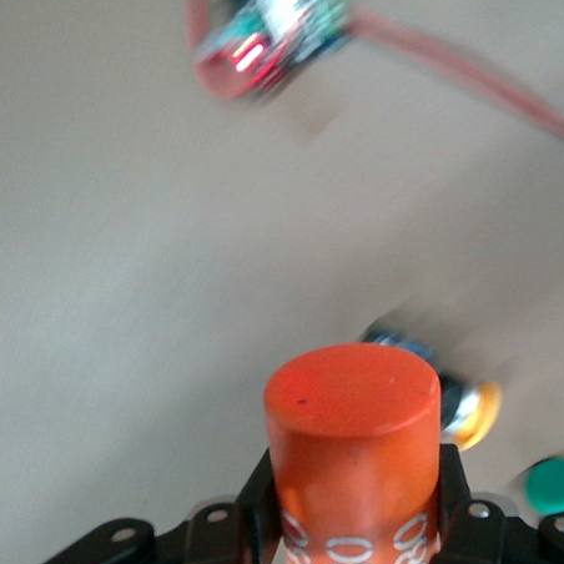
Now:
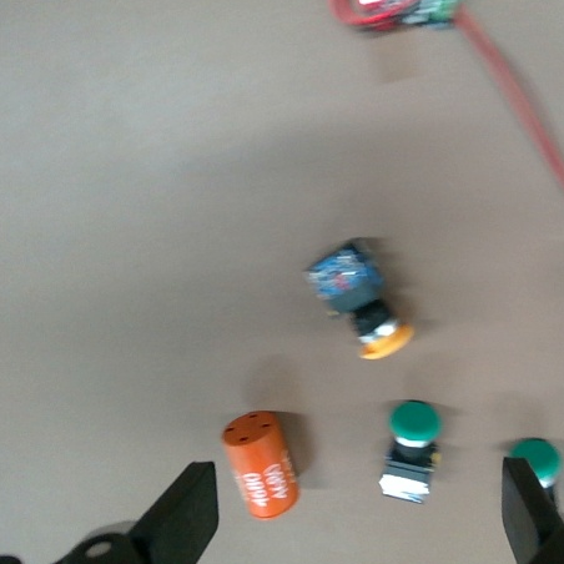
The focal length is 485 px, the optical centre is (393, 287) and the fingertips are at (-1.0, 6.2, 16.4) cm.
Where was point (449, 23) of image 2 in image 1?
[348, 33]
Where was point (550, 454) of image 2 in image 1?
out of view
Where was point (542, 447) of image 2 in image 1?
out of view
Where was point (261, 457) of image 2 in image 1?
out of view
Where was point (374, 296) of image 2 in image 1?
[436, 370]
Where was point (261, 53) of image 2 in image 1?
[161, 181]
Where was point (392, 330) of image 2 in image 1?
[476, 398]
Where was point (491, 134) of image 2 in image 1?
[459, 123]
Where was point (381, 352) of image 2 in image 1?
[480, 430]
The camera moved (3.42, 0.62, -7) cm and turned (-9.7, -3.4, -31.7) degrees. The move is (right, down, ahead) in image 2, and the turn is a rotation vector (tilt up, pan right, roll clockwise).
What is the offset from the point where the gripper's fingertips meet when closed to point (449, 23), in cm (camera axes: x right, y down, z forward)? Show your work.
Match in image 1: (348, 33)
Lens distortion: small
Corrected for the turn = (348, 33) rotated by (9.7, 3.4, 31.7) degrees = (553, -56)
Parallax in x = 553 − 449 = 104 px
Pixels from centre = 553 − 393 = 160 px
Depth = (focal length × move right − pixels from centre × move ahead) ÷ parallax = (485 × 3.42 − 160 × (-7)) ÷ 104 = (1658.7 − (-1120)) ÷ 104 = 2778.7 ÷ 104 = 26.7 cm
Right of the camera ≈ 3.1 cm
Down from the camera ≈ -14.7 cm
From the fingertips = (right, down, depth) − fingertips = (3.1, -14.7, 26.7) − (-1.0, 6.2, 16.4) = (4.1, -20.9, 10.3) cm
If I closed now, would that point be between the fingertips? no
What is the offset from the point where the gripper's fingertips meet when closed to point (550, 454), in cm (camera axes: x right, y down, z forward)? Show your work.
Match in image 1: out of view, so can't triangulate
Estimated depth ≈ 35.7 cm
Right of the camera ≈ 11.7 cm
Down from the camera ≈ 12.4 cm
From the fingertips = (right, down, depth) − fingertips = (11.7, 12.4, 35.7) − (-1.0, 6.2, 16.4) = (12.7, 6.2, 19.3) cm
If I closed now, would that point be between the fingertips? no
